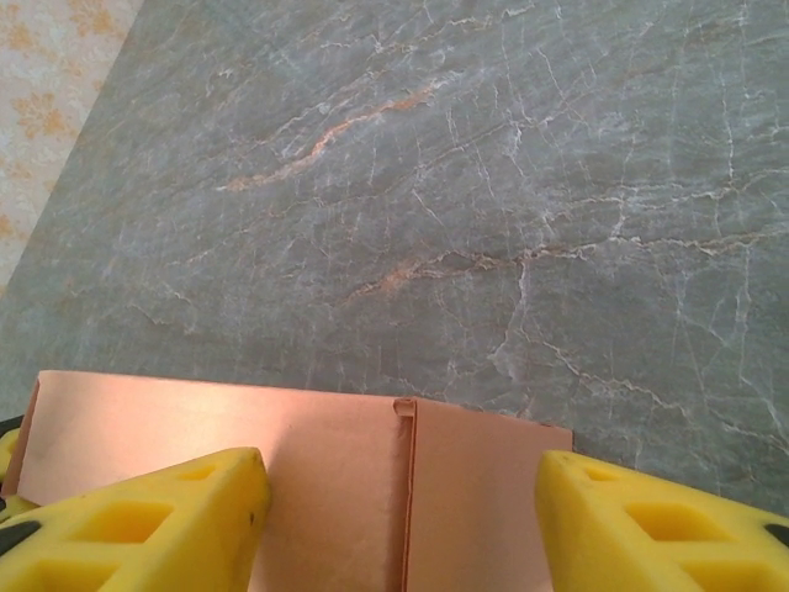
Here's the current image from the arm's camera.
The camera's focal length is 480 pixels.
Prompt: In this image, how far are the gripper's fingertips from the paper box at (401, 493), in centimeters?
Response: Approx. 1.5 cm

